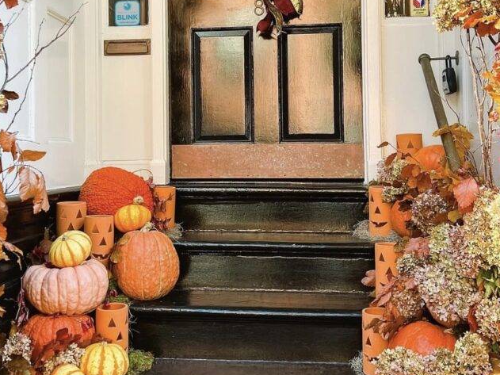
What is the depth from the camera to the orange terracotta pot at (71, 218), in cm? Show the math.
Edge pixels: (60, 201), (60, 235)
Physical size across the view ≈ 14.0 cm
Size in pixels = 235 − 201 = 34 px
Focal length ≈ 690 px
Depth = focal length × physical size / size in pixels = 690 × 14.0 / 34 = 284.1 cm
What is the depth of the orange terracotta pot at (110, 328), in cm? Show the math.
Edge pixels: (125, 303), (125, 349)
Physical size across the view ≈ 17.1 cm
Size in pixels = 349 − 303 = 46 px
Depth = focal length × physical size / size in pixels = 690 × 17.1 / 46 = 256.5 cm
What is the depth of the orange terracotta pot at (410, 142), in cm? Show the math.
Edge pixels: (395, 143), (423, 143)
Physical size across the view ≈ 12.4 cm
Size in pixels = 423 − 395 = 28 px
Depth = focal length × physical size / size in pixels = 690 × 12.4 / 28 = 305.6 cm
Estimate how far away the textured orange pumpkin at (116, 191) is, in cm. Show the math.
Edge pixels: (79, 194), (153, 194)
Physical size across the view ≈ 32.5 cm
Size in pixels = 153 − 79 = 74 px
Depth = focal length × physical size / size in pixels = 690 × 32.5 / 74 = 303.0 cm
